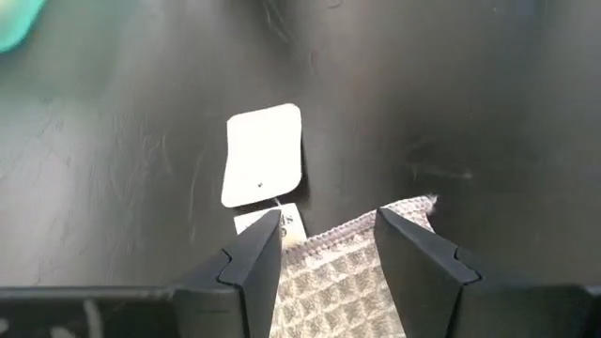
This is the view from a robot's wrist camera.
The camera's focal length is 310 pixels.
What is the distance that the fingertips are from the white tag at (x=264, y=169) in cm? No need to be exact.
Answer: around 4 centimeters
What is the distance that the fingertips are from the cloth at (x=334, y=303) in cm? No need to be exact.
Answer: around 3 centimeters
